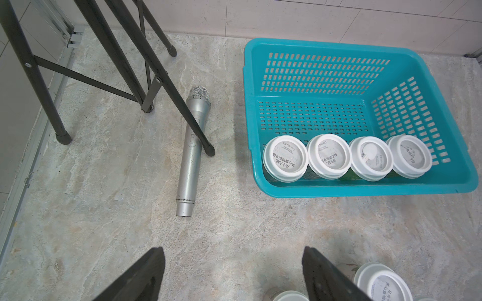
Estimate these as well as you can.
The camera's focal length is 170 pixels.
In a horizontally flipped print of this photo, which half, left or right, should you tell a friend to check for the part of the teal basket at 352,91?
left
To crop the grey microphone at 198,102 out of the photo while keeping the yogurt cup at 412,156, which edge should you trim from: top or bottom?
top
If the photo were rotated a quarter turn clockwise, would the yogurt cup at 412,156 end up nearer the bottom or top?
bottom
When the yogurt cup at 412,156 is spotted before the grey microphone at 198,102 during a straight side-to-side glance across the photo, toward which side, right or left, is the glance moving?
left
